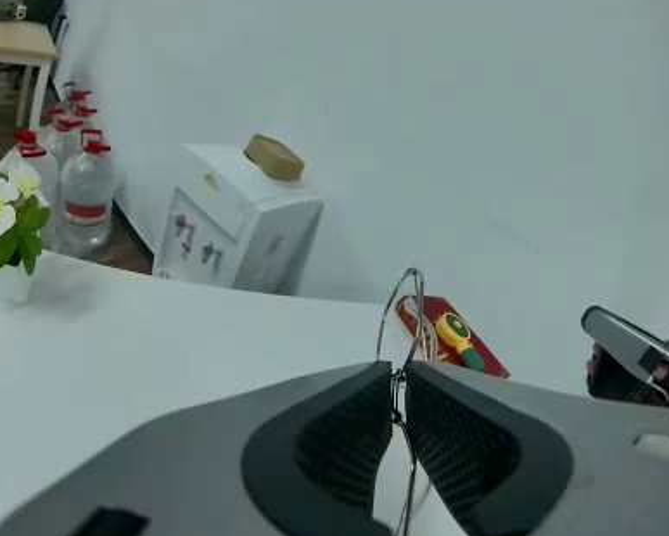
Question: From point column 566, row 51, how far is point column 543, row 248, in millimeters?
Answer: About 579mm

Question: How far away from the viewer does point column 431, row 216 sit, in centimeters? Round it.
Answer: About 69cm

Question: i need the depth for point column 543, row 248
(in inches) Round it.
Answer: About 23in

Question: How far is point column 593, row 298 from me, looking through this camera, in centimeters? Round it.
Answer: About 54cm

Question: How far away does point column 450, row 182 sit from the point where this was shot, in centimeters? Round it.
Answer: About 64cm

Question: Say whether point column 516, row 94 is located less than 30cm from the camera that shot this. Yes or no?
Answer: No

